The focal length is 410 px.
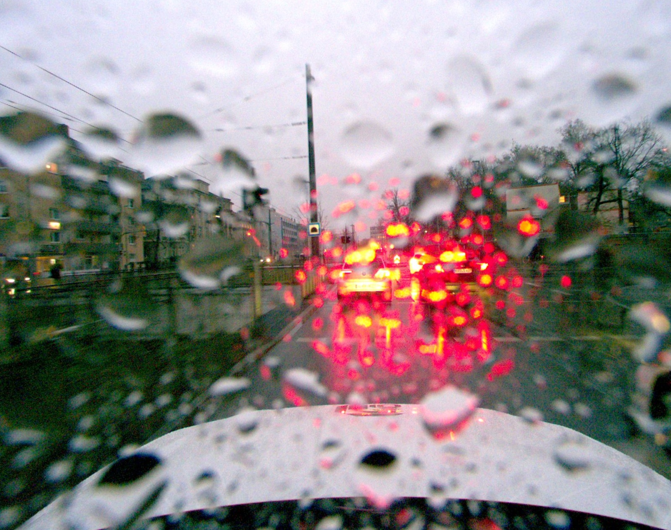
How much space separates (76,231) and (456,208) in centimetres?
5640

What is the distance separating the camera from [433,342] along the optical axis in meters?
11.2

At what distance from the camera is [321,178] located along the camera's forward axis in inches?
699

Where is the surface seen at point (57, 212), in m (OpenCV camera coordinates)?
(-33.25, -6.34, 51.29)

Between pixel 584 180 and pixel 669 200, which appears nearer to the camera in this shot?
pixel 669 200

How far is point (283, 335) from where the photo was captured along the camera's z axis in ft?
24.7

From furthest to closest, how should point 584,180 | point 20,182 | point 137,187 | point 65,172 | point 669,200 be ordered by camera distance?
point 137,187 → point 65,172 → point 20,182 → point 584,180 → point 669,200

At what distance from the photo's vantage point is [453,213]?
1110 cm

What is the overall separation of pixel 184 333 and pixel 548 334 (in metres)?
6.57

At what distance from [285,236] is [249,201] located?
27.9 ft

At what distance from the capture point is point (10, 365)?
5980 millimetres

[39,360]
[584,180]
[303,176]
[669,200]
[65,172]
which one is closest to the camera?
[39,360]

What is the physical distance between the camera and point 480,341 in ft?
35.7

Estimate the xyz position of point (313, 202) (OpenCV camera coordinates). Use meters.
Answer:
(-1.35, -4.32, 28.17)

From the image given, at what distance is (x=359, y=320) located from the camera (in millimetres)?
12068

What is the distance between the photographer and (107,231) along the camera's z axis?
59.0m

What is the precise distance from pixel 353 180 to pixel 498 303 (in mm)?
9429

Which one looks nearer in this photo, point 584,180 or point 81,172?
point 584,180

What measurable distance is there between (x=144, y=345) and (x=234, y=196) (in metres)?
4.03

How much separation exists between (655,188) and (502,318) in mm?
60444

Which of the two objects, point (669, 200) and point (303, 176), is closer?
point (669, 200)

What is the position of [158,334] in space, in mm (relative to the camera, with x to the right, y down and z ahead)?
(-3148, 1237, 7624)

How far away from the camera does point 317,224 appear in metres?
18.1
